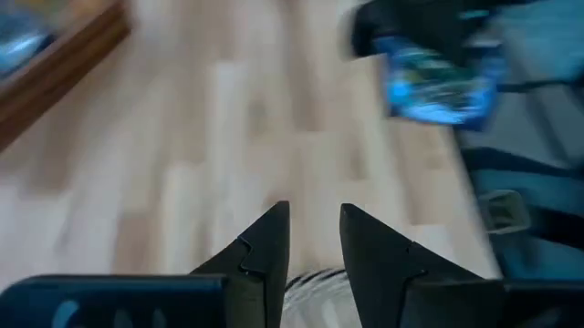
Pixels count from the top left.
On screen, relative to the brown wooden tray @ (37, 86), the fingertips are lower.
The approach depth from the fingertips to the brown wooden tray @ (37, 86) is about 19.7 cm.
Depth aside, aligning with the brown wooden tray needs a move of 26.1 cm to the left and 3.2 cm up.
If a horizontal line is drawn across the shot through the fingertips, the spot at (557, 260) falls below it.
